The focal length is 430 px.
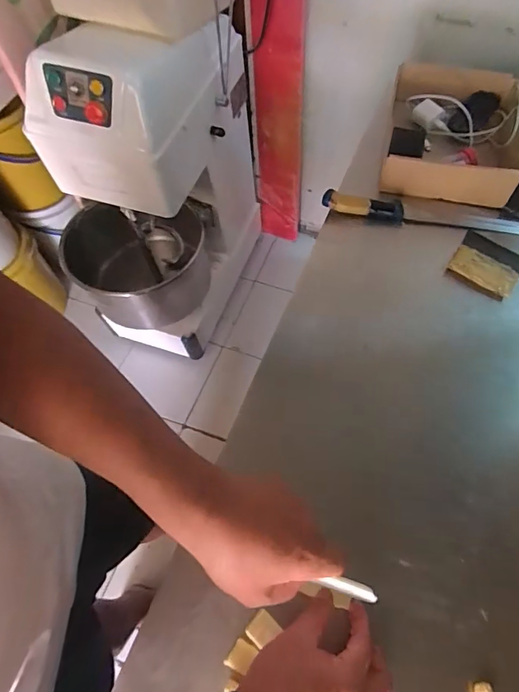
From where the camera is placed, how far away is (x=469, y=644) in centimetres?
41.5

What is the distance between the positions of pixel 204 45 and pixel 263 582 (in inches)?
42.33

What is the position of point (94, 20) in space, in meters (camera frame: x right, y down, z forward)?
(-0.341, -0.690, 0.917)

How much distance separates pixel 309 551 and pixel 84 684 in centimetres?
44.2

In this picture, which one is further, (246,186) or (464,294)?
(246,186)

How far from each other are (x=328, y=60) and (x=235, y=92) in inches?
12.25

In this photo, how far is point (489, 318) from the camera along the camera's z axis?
1.885 feet

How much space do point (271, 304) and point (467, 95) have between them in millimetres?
949

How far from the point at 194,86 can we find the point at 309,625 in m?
1.078

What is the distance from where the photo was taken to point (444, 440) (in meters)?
0.513

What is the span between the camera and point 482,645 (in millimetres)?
413

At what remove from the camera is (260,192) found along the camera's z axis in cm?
153.0

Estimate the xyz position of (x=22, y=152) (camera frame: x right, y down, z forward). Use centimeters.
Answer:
(-64.1, -53.6, 122.1)

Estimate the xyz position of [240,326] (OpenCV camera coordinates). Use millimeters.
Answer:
(-59, -76, 1549)

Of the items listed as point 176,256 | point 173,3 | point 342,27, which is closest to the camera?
point 173,3

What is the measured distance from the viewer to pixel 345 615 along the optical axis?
42.2 centimetres

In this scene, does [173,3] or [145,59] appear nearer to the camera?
[173,3]

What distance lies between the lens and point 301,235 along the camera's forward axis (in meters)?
1.728

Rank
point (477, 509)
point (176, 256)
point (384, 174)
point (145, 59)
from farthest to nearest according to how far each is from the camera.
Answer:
point (176, 256) > point (145, 59) > point (384, 174) > point (477, 509)

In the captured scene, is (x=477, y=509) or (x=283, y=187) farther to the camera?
(x=283, y=187)

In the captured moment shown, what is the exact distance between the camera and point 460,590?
434 mm

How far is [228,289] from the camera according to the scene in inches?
62.20

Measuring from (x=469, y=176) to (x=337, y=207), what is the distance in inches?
8.15
